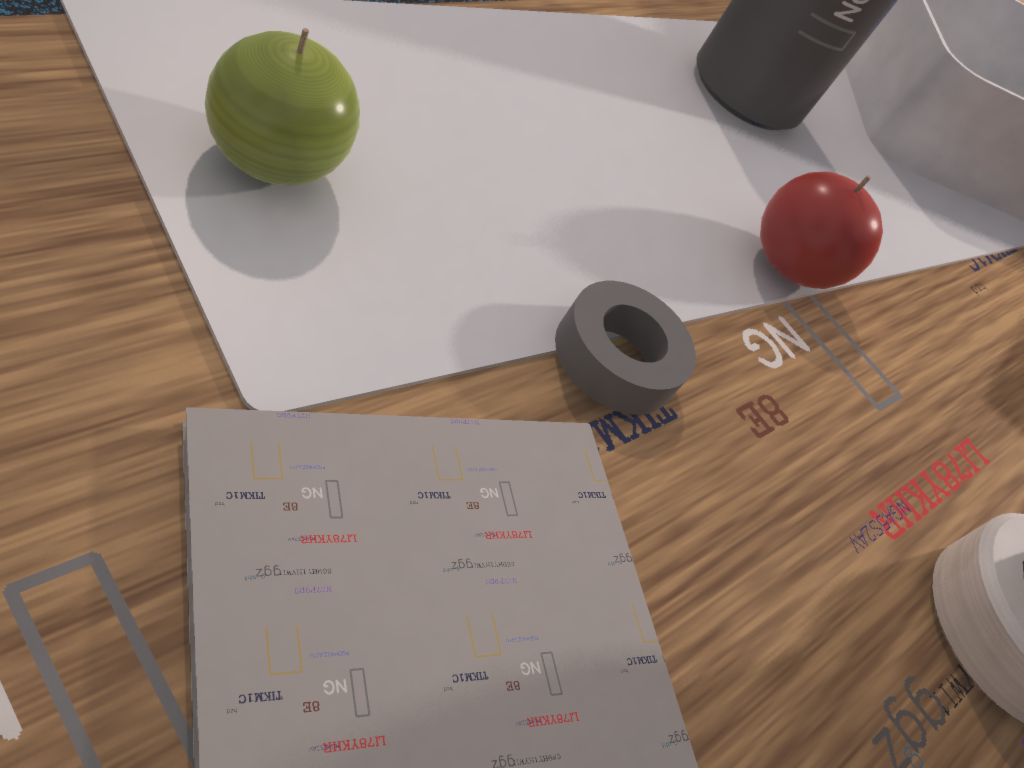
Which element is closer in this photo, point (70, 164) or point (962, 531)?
point (70, 164)

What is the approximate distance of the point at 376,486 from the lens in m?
0.32

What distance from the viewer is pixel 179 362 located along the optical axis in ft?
1.08

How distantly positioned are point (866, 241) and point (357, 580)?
0.32m

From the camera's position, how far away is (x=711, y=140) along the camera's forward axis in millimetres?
571

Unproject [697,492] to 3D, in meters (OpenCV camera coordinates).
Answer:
(0.078, 0.046, 0.392)

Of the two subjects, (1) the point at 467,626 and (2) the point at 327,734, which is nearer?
(2) the point at 327,734

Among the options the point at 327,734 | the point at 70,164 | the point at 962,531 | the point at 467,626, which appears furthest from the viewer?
the point at 962,531

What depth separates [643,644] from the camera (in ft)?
1.06

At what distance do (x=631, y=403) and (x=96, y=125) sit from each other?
24.8 cm

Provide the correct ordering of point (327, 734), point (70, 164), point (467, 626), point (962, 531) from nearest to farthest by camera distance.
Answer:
1. point (327, 734)
2. point (467, 626)
3. point (70, 164)
4. point (962, 531)

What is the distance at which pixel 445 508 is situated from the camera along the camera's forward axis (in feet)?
1.07

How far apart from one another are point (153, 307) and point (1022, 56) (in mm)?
757

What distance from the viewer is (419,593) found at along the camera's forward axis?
302 millimetres

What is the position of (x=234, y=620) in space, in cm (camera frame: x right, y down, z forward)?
(-8.1, 6.9, 27.2)

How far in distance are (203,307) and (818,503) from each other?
276mm

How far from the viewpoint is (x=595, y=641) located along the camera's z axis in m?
0.32

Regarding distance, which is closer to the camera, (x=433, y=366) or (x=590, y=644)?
(x=590, y=644)

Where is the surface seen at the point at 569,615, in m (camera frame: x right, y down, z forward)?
(0.020, 0.080, 0.319)

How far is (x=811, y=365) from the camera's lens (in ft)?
1.57

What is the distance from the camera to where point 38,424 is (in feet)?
0.96

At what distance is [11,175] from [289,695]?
223 mm

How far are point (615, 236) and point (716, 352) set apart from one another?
0.257 ft
